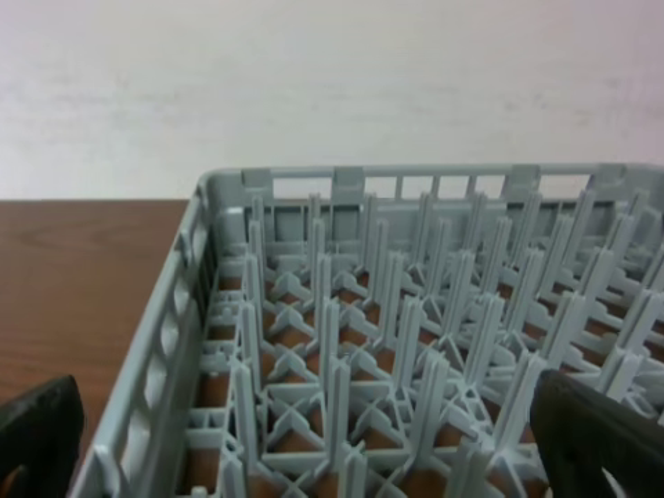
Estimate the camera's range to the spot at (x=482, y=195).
47.5 cm
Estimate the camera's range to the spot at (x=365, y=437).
29.5 cm
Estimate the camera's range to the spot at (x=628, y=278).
47.2 cm
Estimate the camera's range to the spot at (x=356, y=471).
19.9 cm
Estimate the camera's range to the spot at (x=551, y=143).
59.7 cm
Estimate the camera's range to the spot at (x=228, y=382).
32.9 cm
